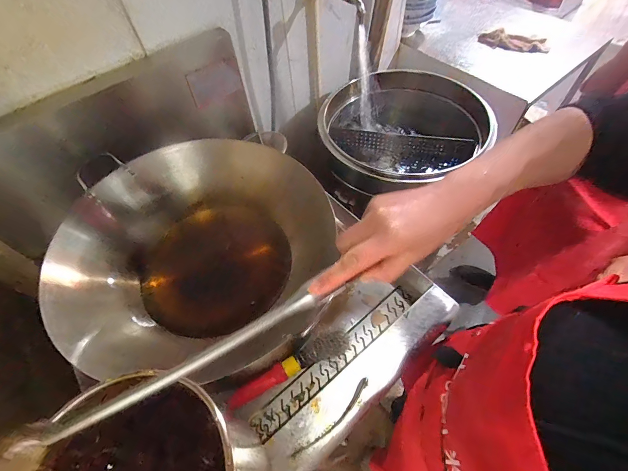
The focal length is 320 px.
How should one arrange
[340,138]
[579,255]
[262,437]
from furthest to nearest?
[340,138], [579,255], [262,437]

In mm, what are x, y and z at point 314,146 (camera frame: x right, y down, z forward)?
(0, -367, 1328)

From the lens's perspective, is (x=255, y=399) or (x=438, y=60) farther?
(x=438, y=60)

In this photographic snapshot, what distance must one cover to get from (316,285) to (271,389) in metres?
0.472

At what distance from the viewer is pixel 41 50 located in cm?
64.3

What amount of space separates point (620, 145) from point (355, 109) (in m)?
1.000

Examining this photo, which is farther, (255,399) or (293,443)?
(255,399)

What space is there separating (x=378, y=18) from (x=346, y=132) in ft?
1.542

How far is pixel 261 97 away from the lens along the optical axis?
1064mm

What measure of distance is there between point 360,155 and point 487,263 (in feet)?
3.165

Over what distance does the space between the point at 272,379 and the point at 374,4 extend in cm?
125.1

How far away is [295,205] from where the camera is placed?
0.753 meters

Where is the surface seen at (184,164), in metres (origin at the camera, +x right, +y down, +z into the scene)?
(-0.305, -0.167, 0.759)

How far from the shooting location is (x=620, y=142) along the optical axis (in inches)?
11.36

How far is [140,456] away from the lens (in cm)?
41.2

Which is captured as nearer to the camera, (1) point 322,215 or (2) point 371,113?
(1) point 322,215

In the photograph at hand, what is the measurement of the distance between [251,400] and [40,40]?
825 millimetres

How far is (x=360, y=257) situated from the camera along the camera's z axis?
280 millimetres

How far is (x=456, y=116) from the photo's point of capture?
46.32 inches

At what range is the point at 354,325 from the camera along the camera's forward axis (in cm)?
73.3

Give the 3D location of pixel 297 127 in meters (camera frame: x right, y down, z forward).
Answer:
(-0.063, -0.423, 1.260)

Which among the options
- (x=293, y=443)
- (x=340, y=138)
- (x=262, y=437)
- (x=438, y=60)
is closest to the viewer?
(x=293, y=443)

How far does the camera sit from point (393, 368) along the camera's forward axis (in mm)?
637
